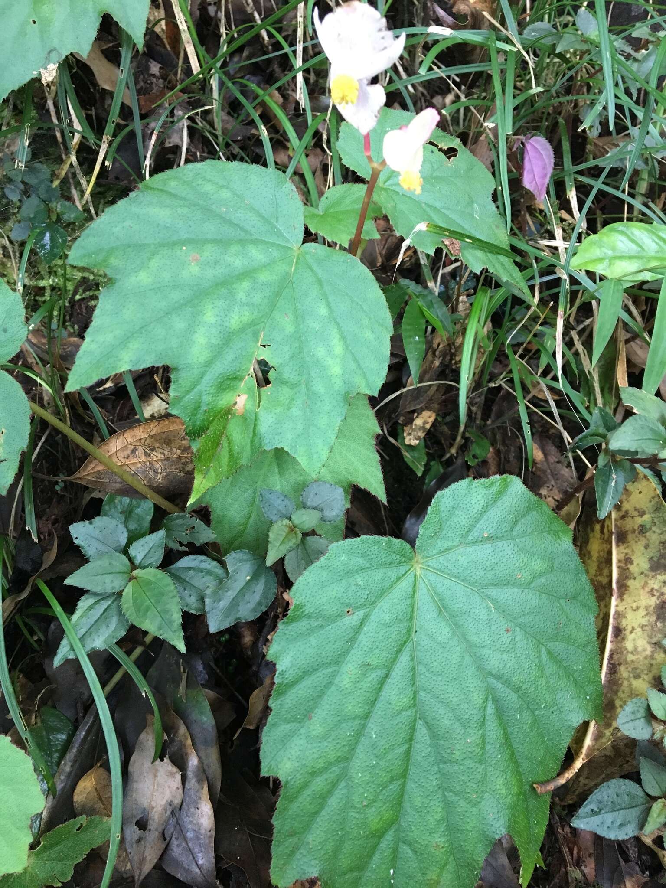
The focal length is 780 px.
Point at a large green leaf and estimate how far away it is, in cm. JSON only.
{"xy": [233, 305], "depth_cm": 32.2}
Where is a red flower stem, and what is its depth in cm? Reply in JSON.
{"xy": [366, 204], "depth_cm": 31.4}
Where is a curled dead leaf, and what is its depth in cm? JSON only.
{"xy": [145, 459], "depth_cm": 39.7}
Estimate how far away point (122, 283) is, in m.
0.312
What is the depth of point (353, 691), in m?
0.322
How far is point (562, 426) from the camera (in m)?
0.450
